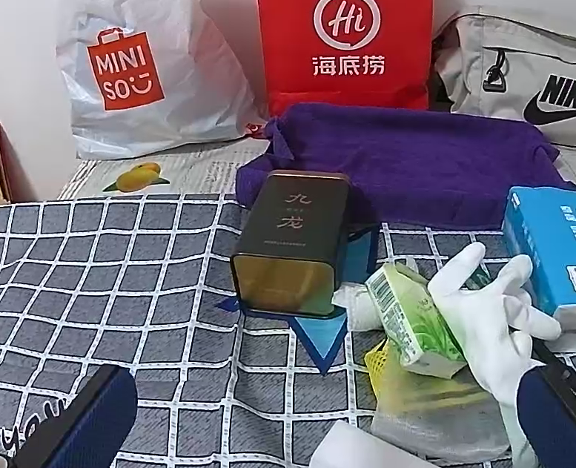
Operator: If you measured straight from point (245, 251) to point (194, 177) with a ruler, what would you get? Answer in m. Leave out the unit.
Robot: 0.239
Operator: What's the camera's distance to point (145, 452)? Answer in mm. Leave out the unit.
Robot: 270
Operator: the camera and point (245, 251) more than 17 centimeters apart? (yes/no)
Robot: yes
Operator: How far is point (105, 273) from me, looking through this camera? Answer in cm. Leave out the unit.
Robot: 41.5
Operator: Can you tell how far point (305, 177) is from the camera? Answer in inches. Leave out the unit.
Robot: 16.1
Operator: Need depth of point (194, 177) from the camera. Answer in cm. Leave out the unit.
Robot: 54.6
